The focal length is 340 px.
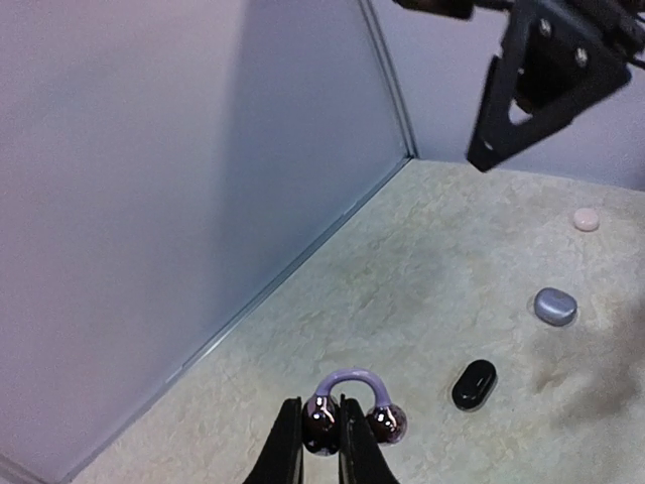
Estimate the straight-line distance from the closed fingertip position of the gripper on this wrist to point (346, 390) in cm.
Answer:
37.0

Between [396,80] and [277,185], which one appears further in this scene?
[396,80]

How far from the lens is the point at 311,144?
69.3 centimetres

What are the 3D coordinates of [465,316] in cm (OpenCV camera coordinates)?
(20.5, 11.1, 44.9)

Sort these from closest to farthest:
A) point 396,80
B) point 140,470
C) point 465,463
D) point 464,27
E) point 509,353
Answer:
point 465,463 → point 509,353 → point 140,470 → point 464,27 → point 396,80

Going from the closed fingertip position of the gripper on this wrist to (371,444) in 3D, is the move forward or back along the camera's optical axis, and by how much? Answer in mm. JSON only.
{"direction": "back", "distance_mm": 25}

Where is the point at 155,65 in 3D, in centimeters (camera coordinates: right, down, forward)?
(-25.7, -27.0, 45.1)

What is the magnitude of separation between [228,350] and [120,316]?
195 millimetres

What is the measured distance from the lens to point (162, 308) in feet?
1.770

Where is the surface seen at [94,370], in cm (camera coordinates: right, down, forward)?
(-38.2, 22.5, 46.5)

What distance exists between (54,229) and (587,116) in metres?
0.956

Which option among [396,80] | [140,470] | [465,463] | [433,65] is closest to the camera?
[465,463]

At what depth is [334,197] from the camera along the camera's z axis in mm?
761

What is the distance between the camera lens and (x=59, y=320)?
0.419m

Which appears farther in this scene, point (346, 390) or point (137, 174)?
point (137, 174)

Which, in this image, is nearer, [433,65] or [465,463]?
[465,463]

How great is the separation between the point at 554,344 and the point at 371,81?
0.692 meters

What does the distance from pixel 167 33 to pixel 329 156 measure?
0.415 meters

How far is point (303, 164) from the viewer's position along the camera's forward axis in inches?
27.06

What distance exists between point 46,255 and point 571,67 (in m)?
0.595

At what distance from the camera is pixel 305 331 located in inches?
21.30

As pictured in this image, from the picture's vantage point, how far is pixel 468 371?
0.363 metres

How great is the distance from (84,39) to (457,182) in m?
0.757

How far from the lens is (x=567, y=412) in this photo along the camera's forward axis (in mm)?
282

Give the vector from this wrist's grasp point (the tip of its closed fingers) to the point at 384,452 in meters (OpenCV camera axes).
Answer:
(0.075, 0.196, 0.249)

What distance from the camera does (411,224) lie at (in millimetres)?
658

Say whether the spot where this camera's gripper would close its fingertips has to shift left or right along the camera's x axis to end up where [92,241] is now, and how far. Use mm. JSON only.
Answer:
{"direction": "left", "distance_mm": 345}
